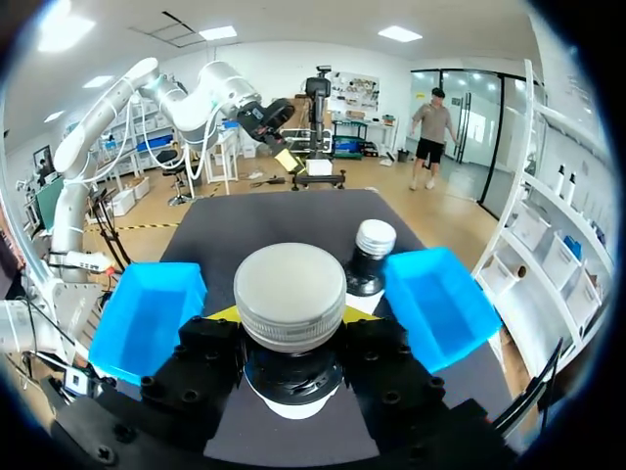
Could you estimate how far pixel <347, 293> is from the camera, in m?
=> 0.231 metres.
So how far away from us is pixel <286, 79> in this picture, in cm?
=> 323.8 centimetres.
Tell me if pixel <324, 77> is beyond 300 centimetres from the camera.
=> No.
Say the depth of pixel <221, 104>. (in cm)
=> 37.9 centimetres.
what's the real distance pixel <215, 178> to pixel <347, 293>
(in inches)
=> 115.3 inches.
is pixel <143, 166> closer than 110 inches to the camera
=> No.
